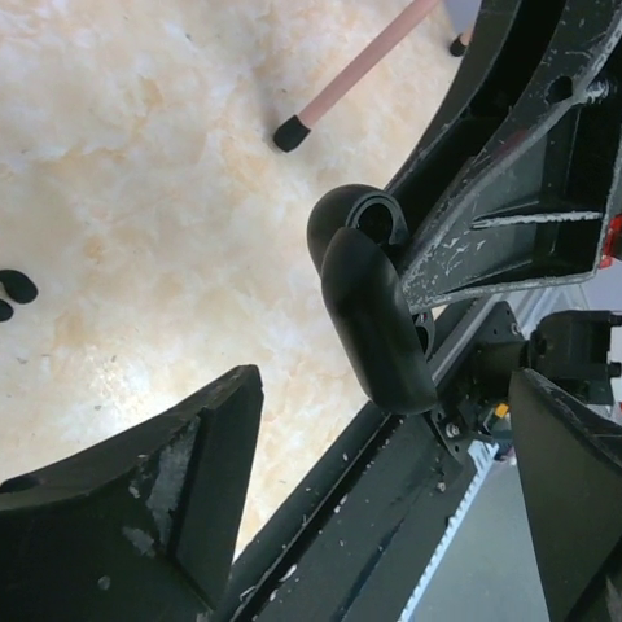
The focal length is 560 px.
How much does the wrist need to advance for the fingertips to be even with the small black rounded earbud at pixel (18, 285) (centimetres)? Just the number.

10.9

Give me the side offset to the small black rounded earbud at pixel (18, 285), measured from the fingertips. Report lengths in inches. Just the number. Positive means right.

-7.2

